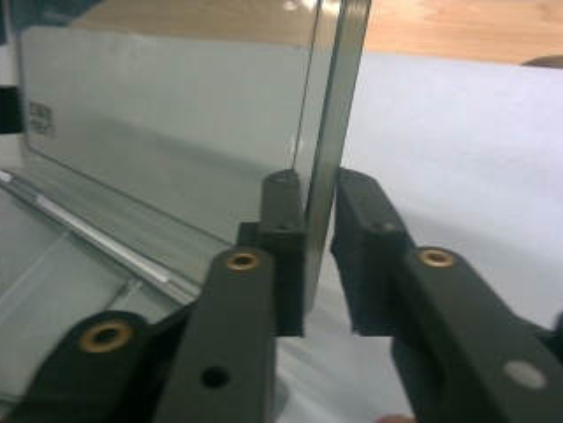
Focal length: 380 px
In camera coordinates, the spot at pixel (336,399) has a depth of 12.6 cm.
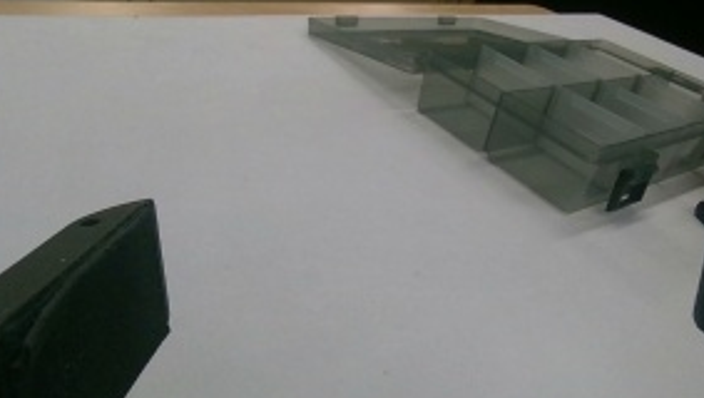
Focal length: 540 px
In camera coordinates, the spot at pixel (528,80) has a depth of 32.8 cm.
